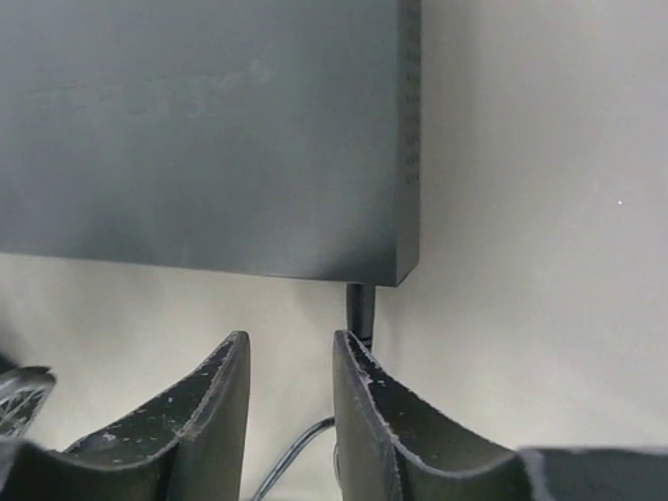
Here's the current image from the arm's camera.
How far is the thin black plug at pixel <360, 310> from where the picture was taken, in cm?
The depth is 15.6 cm.

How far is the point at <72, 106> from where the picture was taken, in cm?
The depth is 15.5 cm.

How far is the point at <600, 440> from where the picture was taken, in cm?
The depth is 15.1 cm.

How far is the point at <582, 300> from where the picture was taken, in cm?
The depth is 14.5 cm.

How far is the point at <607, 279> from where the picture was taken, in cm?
The depth is 14.1 cm.

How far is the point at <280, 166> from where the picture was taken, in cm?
The depth is 13.5 cm.

